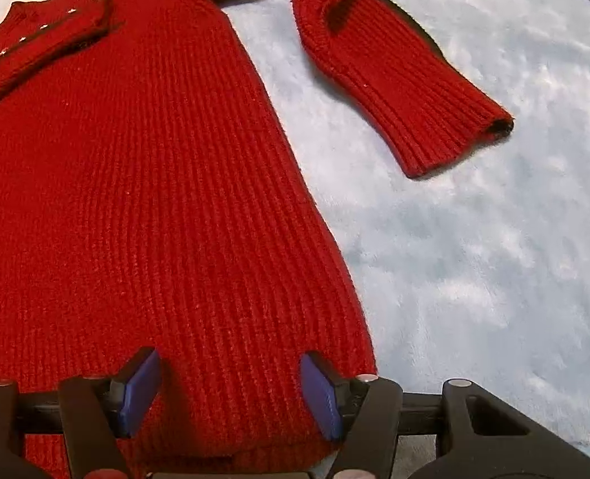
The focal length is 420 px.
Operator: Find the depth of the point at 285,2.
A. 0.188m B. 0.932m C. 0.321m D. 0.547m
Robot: C
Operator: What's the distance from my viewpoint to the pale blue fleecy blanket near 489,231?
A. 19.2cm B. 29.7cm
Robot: A
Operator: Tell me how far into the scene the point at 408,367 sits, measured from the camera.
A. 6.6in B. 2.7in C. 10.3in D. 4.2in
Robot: A
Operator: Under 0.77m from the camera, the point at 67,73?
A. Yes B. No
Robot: A
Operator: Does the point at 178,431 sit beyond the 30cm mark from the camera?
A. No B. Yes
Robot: A
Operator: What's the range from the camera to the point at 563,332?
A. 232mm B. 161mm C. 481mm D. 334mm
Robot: B
